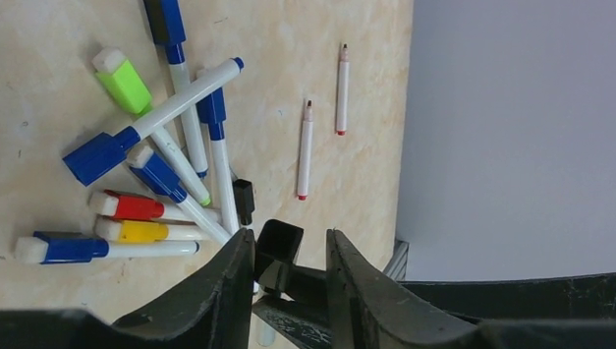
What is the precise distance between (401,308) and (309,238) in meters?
0.35

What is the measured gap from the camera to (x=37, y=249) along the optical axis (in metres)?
0.17

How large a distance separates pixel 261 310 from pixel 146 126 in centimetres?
10.6

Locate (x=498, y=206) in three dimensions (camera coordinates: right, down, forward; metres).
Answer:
(0.297, 0.051, 0.674)

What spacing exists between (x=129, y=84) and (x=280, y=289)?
0.390 feet

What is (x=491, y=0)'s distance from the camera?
1.834ft

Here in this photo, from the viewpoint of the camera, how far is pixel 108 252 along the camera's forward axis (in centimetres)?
20.5

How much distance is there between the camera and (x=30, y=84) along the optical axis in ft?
0.55

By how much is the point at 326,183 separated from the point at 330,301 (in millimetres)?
314

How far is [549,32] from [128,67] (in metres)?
0.54

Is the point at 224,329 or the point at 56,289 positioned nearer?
the point at 224,329

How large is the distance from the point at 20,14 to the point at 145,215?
106 millimetres

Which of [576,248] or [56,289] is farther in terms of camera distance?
[576,248]

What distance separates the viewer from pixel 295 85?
34.1cm

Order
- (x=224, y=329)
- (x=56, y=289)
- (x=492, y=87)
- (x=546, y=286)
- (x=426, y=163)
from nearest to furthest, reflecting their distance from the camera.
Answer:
1. (x=224, y=329)
2. (x=546, y=286)
3. (x=56, y=289)
4. (x=492, y=87)
5. (x=426, y=163)

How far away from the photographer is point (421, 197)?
734mm

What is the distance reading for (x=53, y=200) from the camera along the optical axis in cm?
18.4

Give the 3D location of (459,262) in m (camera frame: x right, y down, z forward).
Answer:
(0.265, 0.156, 0.754)

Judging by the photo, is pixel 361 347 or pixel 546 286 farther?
pixel 546 286

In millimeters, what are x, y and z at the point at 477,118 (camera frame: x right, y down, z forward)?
(247, -82, 630)

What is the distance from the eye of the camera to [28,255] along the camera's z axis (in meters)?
0.17

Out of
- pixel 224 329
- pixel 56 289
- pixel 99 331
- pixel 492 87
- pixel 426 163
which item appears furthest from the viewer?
pixel 426 163

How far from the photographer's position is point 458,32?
595 millimetres
